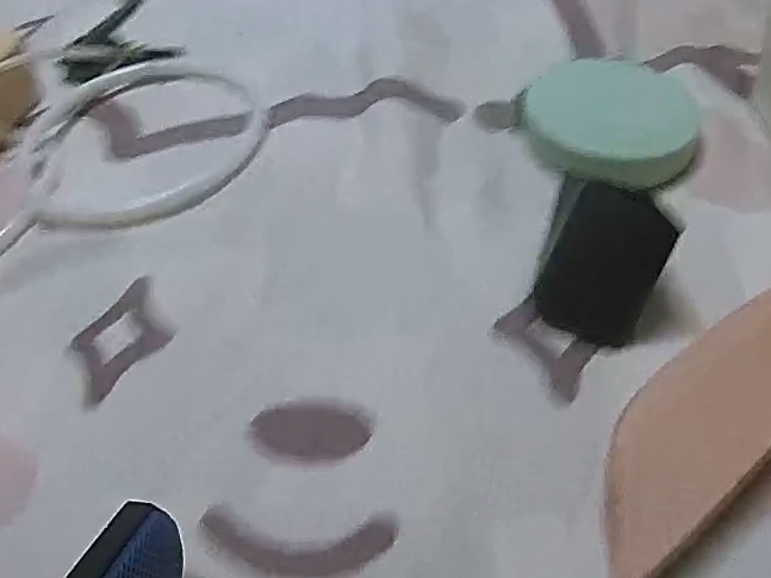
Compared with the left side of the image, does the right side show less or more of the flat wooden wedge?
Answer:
More
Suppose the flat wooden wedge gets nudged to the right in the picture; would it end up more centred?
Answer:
No
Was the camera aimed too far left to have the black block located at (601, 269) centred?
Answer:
Yes
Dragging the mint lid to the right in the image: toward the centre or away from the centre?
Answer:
Away from the centre
